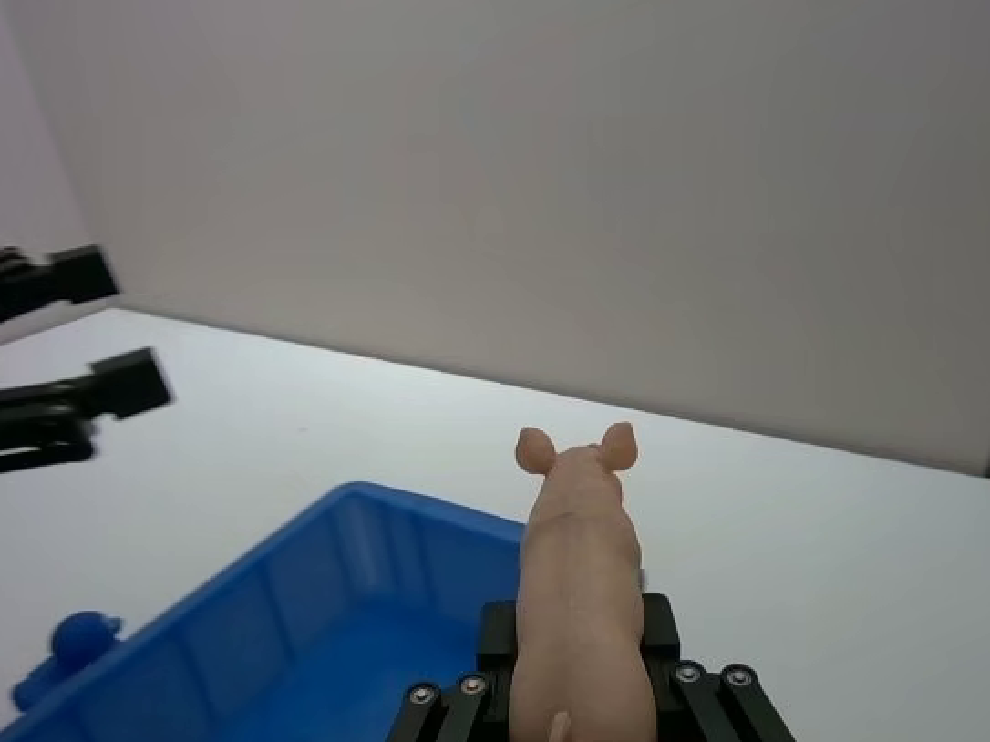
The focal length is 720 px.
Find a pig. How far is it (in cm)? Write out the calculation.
Location: (577, 549)
Edges: (518, 600), (640, 595)
Size in pixels = sqrt((640 - 518)**2 + (600 - 595)**2) = 122 px
Physical size ~ 2.6 cm
Depth = focal length * physical size / size in pixels = 720 * 2.6 / 122 = 15.3 cm
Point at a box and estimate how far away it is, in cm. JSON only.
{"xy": [250, 677], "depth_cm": 34.0}
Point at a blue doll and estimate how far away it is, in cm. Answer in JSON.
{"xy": [66, 646], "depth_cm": 33.6}
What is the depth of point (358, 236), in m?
0.648
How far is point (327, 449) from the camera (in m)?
0.556
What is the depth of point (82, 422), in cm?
20.9
